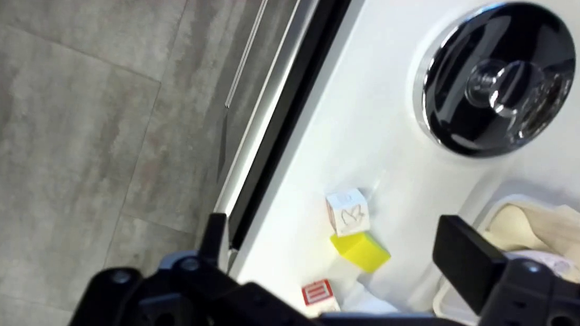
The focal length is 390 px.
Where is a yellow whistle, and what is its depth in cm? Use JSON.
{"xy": [360, 251], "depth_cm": 36.1}
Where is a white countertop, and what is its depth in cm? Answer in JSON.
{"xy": [418, 192], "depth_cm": 36.3}
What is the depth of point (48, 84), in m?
1.114
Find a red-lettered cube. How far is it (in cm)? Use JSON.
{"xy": [317, 293], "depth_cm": 38.0}
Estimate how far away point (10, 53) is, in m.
1.076
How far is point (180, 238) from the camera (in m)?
1.335
